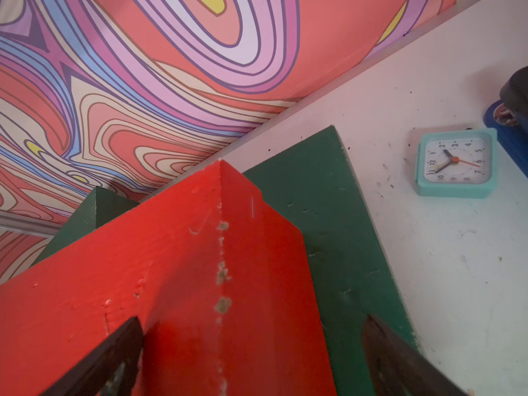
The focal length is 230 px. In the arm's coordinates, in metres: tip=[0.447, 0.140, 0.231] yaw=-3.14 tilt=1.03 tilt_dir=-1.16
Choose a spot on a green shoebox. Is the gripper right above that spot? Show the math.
Green shoebox: pixel (336, 215)
Going straight down, the gripper lands at: (255, 328)
Gap right in the picture ≈ 0.020 m
Gap up in the picture ≈ 0.074 m
Picture right, in the arm's axes = (cos(yaw), sin(yaw)) = (cos(-3.14), sin(-3.14)) = (-1.000, -0.002)
Picture up, in the arm's axes = (-sin(yaw), cos(yaw)) = (0.002, -1.000)
Move = gap right * picture right + gap up * picture up = 0.020 * (-1.000, -0.002) + 0.074 * (0.002, -1.000) = (-0.020, -0.074) m
New position = tip + move = (0.447, 0.140) + (-0.020, -0.074) = (0.427, 0.066) m
Length of the move = sqrt((-0.020)^2 + (-0.074)^2) = 0.077 m
Lined up (within 0.02 m)? 0.077 >= 0.02, so no
